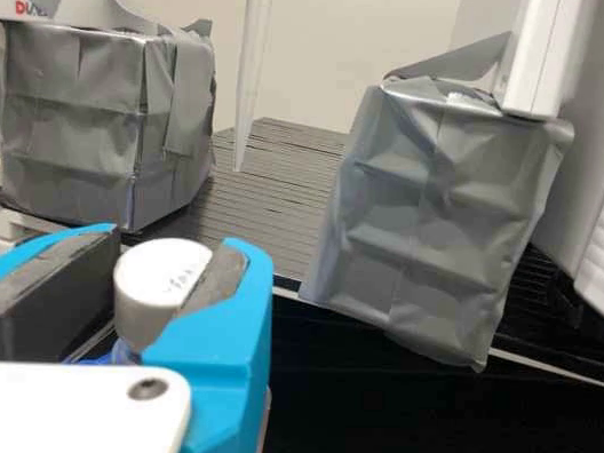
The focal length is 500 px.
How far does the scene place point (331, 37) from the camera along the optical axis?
715mm

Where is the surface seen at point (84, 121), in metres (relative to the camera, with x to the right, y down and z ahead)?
(-0.121, -0.058, 0.280)

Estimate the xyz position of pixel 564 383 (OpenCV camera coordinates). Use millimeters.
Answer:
(136, 82, 263)

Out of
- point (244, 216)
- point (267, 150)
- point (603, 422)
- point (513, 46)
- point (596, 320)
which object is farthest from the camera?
point (267, 150)

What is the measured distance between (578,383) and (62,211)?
0.30m

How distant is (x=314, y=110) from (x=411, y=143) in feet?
1.85

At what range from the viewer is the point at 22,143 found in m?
0.29

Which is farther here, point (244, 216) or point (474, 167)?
point (244, 216)

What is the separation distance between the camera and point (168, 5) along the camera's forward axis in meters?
0.75

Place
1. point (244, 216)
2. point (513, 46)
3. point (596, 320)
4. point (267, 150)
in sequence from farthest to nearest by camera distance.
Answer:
point (267, 150), point (244, 216), point (596, 320), point (513, 46)

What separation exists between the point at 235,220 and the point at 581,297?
0.22m

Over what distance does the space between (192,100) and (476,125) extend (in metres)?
0.19

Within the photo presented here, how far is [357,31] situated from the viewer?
703mm

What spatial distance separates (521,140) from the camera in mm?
198

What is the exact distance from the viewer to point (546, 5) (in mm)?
184

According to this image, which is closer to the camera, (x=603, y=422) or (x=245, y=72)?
(x=245, y=72)

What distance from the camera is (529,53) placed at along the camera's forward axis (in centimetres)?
18.6

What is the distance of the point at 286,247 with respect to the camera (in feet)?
1.06

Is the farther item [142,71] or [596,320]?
[142,71]

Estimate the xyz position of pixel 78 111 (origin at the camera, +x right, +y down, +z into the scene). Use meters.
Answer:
(-0.124, -0.064, 0.279)

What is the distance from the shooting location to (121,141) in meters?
0.28

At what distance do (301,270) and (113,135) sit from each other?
130 mm

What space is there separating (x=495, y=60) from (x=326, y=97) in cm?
49.8
